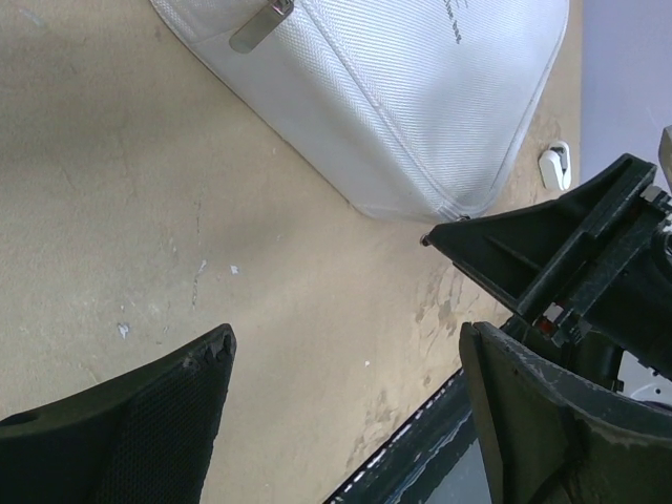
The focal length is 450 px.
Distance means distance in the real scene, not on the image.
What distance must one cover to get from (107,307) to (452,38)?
0.248 m

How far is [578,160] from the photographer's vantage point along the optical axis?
2.256 ft

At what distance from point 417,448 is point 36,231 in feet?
1.324

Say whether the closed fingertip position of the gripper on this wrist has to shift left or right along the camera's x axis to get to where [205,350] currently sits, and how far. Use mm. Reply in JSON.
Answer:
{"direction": "left", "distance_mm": 42}

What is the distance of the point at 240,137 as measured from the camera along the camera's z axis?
11.14 inches

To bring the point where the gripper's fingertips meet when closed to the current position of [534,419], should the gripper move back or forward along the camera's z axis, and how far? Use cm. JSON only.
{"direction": "back", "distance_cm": 5.4}

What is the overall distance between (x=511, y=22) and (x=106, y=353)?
0.329 meters

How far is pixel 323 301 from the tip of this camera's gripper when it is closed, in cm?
20.5

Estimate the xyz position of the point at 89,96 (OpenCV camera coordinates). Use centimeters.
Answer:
(-11.6, -7.4, 22.6)

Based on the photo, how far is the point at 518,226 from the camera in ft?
0.814

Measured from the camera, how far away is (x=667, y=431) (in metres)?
0.063

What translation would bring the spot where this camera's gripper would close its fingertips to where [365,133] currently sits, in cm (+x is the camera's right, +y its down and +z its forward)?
(0.9, -8.9, 9.2)

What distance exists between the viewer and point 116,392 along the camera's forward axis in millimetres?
93

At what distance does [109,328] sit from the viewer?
249 millimetres

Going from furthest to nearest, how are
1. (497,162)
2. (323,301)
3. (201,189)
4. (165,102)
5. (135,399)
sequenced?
(323,301)
(497,162)
(201,189)
(165,102)
(135,399)

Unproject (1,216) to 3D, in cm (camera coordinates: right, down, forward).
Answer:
(-14.5, -1.5, 21.1)

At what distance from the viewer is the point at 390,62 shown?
0.239 metres

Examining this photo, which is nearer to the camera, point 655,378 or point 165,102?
point 165,102

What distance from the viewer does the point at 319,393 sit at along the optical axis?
1.194 feet

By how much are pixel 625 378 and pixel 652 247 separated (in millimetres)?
365

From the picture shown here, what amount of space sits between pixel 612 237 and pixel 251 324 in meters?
0.225

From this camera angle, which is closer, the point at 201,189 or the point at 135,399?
the point at 135,399

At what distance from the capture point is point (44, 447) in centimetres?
6.8

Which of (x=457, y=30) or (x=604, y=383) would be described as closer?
(x=457, y=30)

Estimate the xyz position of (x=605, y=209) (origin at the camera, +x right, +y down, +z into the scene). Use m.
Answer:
(0.135, -0.021, 0.214)

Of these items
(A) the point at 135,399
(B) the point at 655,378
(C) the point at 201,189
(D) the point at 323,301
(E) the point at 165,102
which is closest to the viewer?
(A) the point at 135,399
